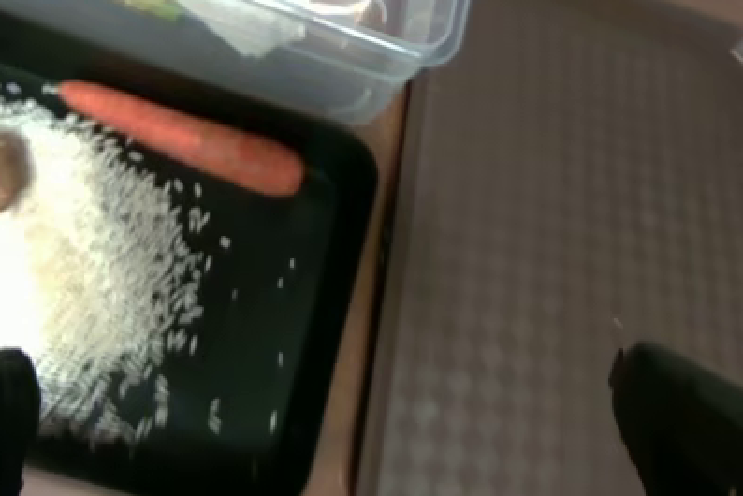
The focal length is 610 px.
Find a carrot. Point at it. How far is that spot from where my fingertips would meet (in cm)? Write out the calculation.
Where the fingertips would meet: pixel (322, 377), depth ≈ 9.5 cm
Carrot: pixel (234, 154), depth ≈ 31.5 cm
Ahead = object depth - fingertip depth = 31.5 - 9.5 = 22.0 cm
Right of the fingertips ≈ -4.7 cm
Down from the fingertips ≈ -3.8 cm
Straight-line distance = √(ahead² + right² + down²) = √(22.0² + (-4.7)² + (-3.8)²) = 22.8 cm
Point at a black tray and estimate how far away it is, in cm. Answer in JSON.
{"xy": [283, 317], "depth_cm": 31.4}
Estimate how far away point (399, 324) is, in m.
0.326
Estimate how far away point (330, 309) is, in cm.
31.3
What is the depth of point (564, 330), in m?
0.350
